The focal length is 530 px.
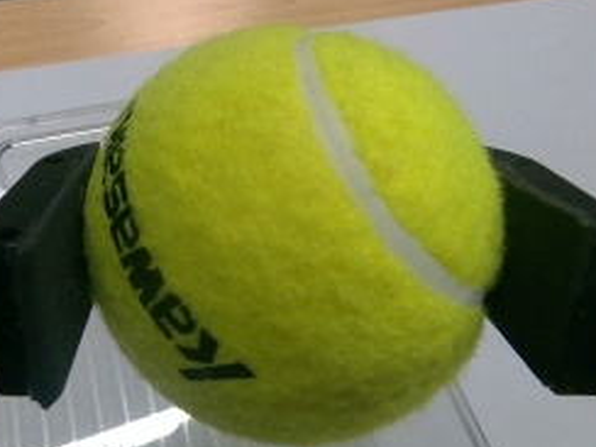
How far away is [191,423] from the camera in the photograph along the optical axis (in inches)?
8.09

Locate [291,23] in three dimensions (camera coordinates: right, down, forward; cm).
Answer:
(-0.5, -14.7, 39.2)

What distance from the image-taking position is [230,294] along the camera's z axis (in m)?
0.072

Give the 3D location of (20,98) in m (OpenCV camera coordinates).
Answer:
(-0.155, -0.070, 0.282)

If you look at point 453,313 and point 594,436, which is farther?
point 594,436

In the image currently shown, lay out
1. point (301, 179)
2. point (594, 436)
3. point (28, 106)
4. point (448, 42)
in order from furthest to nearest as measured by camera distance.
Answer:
point (448, 42)
point (28, 106)
point (594, 436)
point (301, 179)

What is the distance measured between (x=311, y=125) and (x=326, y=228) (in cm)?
1.4

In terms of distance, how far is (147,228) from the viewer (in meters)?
0.077

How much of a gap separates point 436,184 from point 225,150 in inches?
1.16

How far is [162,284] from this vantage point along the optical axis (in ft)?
0.251

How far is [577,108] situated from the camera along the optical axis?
1.169ft

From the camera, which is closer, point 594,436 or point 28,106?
point 594,436

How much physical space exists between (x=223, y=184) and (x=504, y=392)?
21.0 cm

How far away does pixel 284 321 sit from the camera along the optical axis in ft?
0.235

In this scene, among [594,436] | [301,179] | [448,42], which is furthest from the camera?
[448,42]

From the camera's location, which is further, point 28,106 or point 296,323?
point 28,106

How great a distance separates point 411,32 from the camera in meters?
0.373

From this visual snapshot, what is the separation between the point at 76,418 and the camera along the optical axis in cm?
19.7

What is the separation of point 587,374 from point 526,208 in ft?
0.092

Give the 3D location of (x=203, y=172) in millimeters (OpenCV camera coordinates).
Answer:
(-13, -7, 73)

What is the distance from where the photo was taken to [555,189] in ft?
0.307

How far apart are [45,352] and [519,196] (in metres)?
0.083

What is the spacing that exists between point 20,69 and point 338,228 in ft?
0.963
